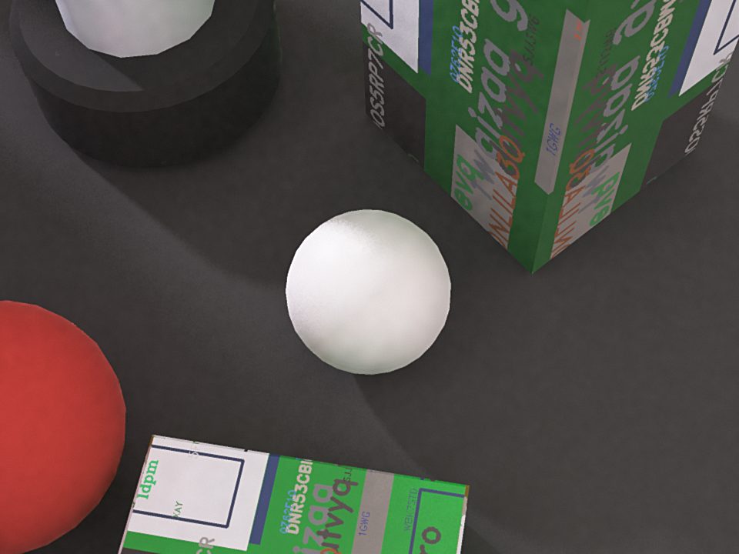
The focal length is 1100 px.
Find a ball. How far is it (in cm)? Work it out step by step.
Pixel: (368, 292)
Opposite edges: (310, 350), (426, 234)
Apparent span = √((426 − 310)² + (350 − 234)²) = 164 px
True span ≈ 4.2 cm
Depth = focal length × true span ÷ apparent span = 1100 × 4.2 ÷ 164 = 28.2 cm
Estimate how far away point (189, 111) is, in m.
0.312
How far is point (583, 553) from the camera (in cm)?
27.4
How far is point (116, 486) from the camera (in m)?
0.286
